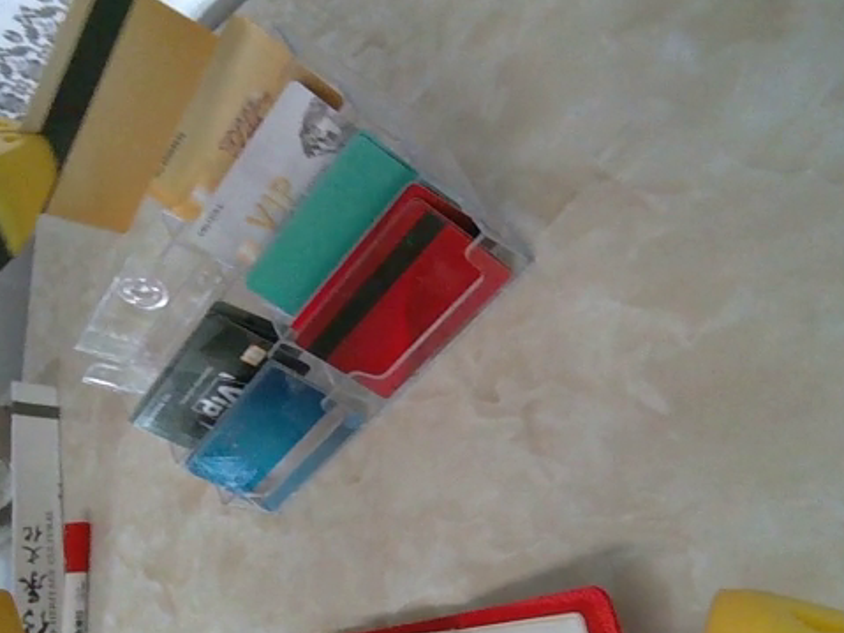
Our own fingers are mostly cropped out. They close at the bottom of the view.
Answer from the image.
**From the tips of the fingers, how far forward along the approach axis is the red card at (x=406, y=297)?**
About 210 mm along the axis.

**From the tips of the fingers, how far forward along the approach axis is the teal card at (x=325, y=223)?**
About 217 mm along the axis.

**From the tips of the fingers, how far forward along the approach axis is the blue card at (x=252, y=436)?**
About 225 mm along the axis.

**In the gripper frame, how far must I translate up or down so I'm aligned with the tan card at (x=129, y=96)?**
It's 51 mm up.

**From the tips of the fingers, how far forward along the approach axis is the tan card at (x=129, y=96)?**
About 196 mm along the axis.

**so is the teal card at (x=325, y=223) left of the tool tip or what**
Yes

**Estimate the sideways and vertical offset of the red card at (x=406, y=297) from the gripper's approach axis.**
The gripper should go 20 mm right and 31 mm down.

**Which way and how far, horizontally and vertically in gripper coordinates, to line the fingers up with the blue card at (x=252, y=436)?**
It's 52 mm left and 109 mm down.

